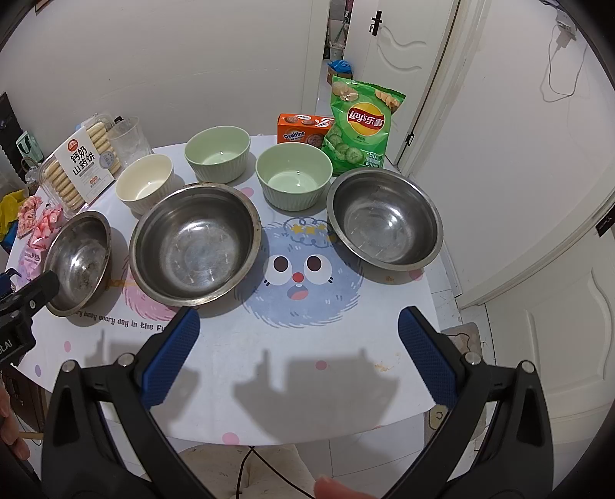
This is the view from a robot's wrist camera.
[request] I'd like the distance from the camera to the point at 231,85. In millimeters, please. Just the number.
[reply] 825
[request] State how much farther from the camera the point at 287,101 is than the point at 219,397. In millimeters, please. Just the number.
[reply] 709
[request] Guess how far the point at 226,223 is from the lens. In millimeters, please. Just the number.
[reply] 339
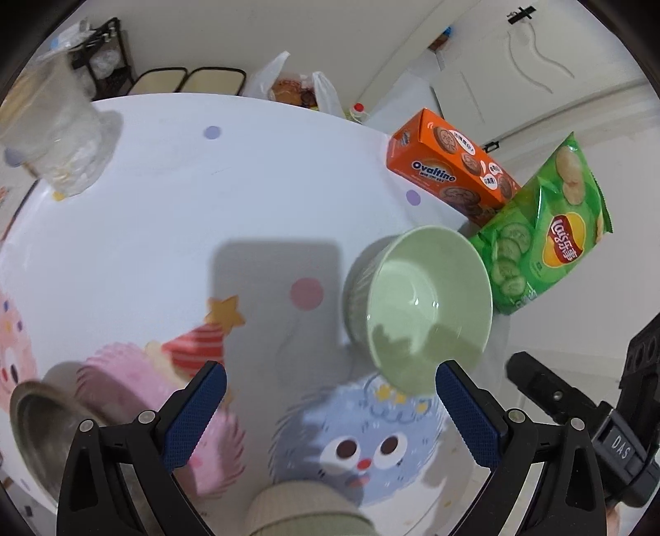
[request] I'd like the distance from the camera to the point at 391,380. In millimeters, please. Just the number.
[reply] 145
[request] Guess how far the point at 192,231 is from the lens. In millimeters, please. Just the number.
[reply] 162
